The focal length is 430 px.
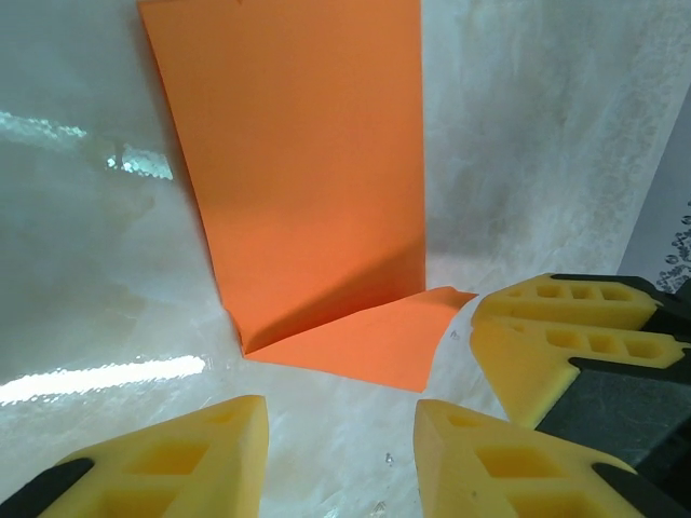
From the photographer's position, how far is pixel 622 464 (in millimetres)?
64

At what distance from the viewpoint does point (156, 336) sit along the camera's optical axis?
11.3 centimetres

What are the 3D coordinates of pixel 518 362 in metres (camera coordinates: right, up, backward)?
(0.060, -0.033, -0.140)

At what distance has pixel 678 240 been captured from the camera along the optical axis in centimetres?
59.8

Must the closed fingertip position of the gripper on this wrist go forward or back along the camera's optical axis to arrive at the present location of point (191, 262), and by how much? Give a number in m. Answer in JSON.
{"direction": "forward", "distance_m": 0.020}

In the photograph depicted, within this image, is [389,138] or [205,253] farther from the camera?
[389,138]

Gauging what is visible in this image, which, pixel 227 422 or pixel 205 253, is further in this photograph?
pixel 205 253

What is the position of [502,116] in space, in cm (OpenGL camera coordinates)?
(8.1, 7.3, -20.9)

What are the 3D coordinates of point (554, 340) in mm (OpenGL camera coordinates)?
(72, -26, -142)

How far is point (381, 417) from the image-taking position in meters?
0.217

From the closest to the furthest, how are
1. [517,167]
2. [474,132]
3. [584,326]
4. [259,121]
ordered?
[259,121] < [584,326] < [474,132] < [517,167]

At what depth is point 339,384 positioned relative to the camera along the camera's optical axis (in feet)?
0.594

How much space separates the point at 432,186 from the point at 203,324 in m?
0.112

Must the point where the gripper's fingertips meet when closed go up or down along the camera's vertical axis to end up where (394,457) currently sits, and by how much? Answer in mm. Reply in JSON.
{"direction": "down", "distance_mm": 78}

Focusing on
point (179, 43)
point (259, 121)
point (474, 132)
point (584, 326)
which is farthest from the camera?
point (474, 132)

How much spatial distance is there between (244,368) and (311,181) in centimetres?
6.5

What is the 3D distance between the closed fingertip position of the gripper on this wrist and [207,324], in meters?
0.052

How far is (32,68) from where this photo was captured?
78mm

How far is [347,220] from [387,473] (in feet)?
0.549

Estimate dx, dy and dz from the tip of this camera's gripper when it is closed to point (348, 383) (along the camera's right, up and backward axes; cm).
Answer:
(0.3, -1.9, -9.2)

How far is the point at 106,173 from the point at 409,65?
10.7 centimetres

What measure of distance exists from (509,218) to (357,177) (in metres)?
0.142

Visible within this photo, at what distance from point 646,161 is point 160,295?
21.95 inches

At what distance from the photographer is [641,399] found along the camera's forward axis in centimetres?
11.8

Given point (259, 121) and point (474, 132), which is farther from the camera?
point (474, 132)

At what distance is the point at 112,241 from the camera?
9.7 centimetres

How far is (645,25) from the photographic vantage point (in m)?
0.325
